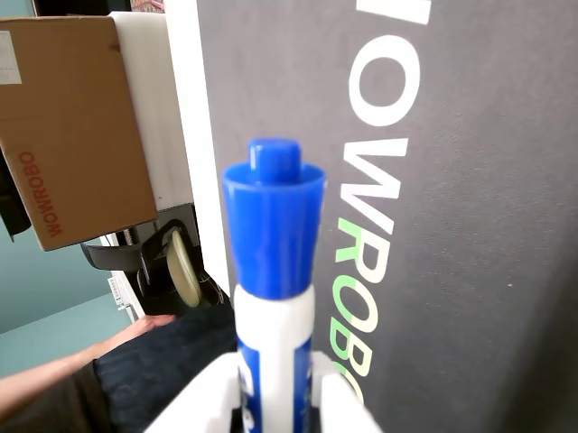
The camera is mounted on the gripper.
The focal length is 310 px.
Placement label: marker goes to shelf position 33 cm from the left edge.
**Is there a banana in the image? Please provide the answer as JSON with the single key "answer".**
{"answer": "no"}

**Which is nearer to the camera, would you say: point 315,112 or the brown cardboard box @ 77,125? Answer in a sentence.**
Point 315,112 sits closer.

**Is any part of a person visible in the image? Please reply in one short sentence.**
Yes, a person's arm is visible.

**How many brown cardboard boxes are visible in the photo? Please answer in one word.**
One

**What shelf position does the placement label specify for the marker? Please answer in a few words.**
33 cm from the left edge

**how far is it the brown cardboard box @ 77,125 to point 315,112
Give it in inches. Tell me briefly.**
23.7 inches

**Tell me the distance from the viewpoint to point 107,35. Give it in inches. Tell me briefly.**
Looks like 22.7 inches.

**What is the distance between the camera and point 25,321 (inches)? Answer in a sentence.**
It's about 108.1 inches away.

